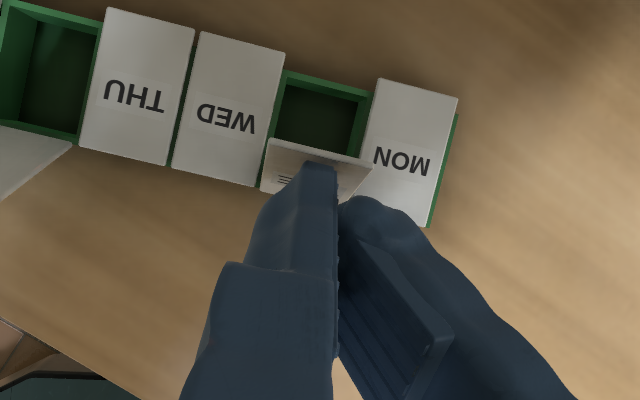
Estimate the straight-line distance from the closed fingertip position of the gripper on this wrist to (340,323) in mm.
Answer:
37

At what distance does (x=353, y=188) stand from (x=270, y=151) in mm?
29

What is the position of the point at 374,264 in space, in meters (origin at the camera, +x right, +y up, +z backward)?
(0.011, -0.013, -0.112)

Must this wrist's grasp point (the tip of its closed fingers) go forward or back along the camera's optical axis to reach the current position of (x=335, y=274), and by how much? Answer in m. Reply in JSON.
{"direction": "back", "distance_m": 0.049}

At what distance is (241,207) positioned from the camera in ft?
0.663

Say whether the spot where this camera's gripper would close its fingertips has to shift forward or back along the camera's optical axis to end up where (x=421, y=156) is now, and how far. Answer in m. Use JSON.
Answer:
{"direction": "forward", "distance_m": 0.030}

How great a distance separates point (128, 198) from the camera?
7.82 inches

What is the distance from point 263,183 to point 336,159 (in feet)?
0.127

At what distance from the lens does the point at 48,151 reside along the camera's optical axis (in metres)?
0.162

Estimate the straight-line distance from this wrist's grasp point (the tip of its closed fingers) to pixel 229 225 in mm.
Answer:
63

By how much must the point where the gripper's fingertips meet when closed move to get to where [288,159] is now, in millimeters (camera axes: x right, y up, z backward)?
(-10, 16, 7)

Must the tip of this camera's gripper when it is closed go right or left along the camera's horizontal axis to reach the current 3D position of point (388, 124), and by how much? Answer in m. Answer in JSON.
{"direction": "right", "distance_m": 0.021}

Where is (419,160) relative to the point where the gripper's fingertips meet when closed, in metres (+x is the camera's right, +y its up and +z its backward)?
(0.032, 0.018, -0.030)

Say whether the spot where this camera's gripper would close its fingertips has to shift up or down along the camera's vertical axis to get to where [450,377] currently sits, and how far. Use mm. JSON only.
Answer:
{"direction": "down", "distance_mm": 28}

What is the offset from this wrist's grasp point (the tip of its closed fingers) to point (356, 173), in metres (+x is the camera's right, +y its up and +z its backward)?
(0.008, 0.012, 0.007)

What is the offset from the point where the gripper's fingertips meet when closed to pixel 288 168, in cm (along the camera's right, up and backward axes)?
(-1.0, 1.4, 0.0)

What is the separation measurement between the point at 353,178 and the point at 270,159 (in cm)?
2.3

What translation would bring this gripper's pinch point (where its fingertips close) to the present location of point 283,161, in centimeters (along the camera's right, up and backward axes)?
(-1.1, 1.5, 0.5)

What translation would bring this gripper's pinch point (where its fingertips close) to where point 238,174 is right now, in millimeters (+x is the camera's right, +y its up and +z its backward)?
(-28, 13, -26)

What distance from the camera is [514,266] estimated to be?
0.698 feet
